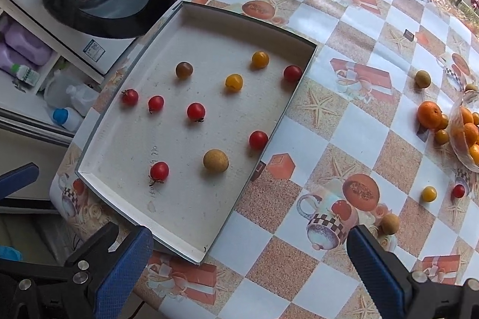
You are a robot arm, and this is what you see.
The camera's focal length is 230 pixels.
**How wide is the tan round fruit located at (x=216, y=161) where the fingers would close on it (cm)? No need to be exact.**
approx. 3 cm

**Give me the range from the camera to the white tray. (in cm) No need to be exact.**
approx. 26 cm

**Tell me the distance between the camera and the tan round fruit located at (x=216, y=161). (in cm) No need to be exact.**
approx. 24 cm

